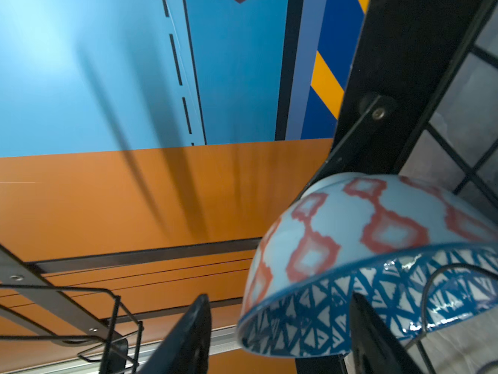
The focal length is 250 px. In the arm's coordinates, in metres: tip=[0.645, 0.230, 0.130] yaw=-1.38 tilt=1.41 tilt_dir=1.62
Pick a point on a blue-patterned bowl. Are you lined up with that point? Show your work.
Blue-patterned bowl: at (397, 213)
Going straight down, the gripper lands at: (276, 306)
Error right in the image: about 0.005 m
Error up in the image: about 0.037 m
Image right, in the arm's axes = (cos(yaw), sin(yaw)) = (cos(-1.38), sin(-1.38)) = (0.190, -0.982)
Image up, in the arm's axes = (-sin(yaw), cos(yaw)) = (0.982, 0.190)
Move = error right * image right + error up * image up = 0.005 * (0.190, -0.982) + 0.037 * (0.982, 0.190) = (0.037, 0.002) m
New position = tip + move = (0.645, 0.230) + (0.037, 0.002) = (0.682, 0.232) m
Length of the move = sqrt(0.037^2 + 0.002^2) = 0.037 m
Lined up (within 0.02 m)? 0.037 >= 0.02, so no
